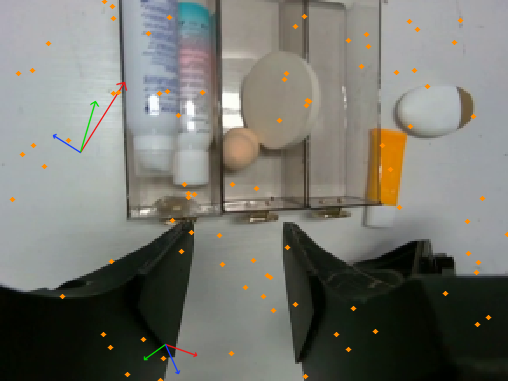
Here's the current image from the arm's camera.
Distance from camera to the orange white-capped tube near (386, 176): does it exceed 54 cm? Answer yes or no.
no

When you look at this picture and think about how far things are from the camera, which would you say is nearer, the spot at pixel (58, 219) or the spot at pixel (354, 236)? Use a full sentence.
From the camera's viewpoint, the closer of the spot at pixel (58, 219) and the spot at pixel (354, 236) is the spot at pixel (58, 219).

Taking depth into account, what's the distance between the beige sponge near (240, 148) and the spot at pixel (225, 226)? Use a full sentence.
A straight line from the beige sponge near (240, 148) to the spot at pixel (225, 226) would be 9.5 cm long.

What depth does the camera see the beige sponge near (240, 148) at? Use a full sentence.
Looking through the camera, the beige sponge near (240, 148) is about 28.4 cm away.

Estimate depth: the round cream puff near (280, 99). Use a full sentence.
The picture puts the round cream puff near (280, 99) at a depth of 28.5 cm.

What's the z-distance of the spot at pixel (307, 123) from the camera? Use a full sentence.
The range from the camera to the spot at pixel (307, 123) is 26.9 cm.

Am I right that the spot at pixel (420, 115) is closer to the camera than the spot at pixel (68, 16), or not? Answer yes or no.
no

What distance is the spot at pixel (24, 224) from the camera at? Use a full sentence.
Along the camera's viewing axis, the spot at pixel (24, 224) is 29.0 cm out.

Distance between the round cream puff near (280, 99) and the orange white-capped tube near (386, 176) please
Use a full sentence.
The round cream puff near (280, 99) and the orange white-capped tube near (386, 176) sit about 16.6 cm from each other.

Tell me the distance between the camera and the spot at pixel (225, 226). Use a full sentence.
The depth of the spot at pixel (225, 226) is 33.7 cm.

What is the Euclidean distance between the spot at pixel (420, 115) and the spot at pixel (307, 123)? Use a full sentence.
The Euclidean distance from the spot at pixel (420, 115) to the spot at pixel (307, 123) measures 18.3 cm.

